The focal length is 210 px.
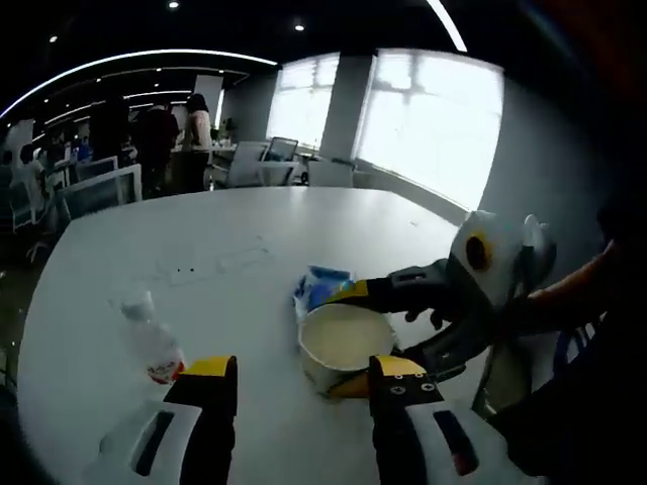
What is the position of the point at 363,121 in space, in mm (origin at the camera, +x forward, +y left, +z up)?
(2624, -747, 1974)

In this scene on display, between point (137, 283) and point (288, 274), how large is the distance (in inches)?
14.24

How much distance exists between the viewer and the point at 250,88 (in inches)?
172.23

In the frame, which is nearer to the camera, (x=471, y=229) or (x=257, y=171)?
(x=471, y=229)

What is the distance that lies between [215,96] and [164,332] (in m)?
6.280

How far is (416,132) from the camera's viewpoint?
2066 mm

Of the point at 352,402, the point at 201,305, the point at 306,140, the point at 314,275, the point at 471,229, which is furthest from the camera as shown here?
the point at 306,140

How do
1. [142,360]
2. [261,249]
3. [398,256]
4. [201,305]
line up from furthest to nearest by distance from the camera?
[398,256]
[261,249]
[201,305]
[142,360]

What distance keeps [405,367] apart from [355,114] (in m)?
3.375

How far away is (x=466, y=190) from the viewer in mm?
1768

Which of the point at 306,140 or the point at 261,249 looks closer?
the point at 261,249

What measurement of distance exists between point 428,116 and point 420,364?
2781 millimetres

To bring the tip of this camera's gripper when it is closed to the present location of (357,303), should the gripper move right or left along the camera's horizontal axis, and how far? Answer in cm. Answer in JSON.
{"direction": "right", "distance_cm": 4.2}

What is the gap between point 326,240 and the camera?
680mm

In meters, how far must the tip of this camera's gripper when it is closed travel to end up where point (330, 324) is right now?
0.046

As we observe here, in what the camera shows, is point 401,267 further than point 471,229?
Yes

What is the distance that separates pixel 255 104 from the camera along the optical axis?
437.5 cm

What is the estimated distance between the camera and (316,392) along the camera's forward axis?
0.271 meters

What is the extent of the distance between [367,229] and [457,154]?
75.41 inches

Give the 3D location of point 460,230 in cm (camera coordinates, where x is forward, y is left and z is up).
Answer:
(13.8, -11.6, 2.1)

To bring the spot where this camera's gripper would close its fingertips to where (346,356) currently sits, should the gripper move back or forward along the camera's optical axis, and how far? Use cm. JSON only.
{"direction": "forward", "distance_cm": 2.0}

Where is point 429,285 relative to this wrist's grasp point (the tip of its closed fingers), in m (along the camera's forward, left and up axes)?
(0.048, -0.108, 0.025)

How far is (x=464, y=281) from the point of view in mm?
141

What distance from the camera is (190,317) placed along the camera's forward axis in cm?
33.5

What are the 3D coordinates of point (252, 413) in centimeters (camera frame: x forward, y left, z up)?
(22.5, 8.1, -21.0)

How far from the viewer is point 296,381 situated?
0.283 meters

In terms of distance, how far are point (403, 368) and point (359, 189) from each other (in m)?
1.532
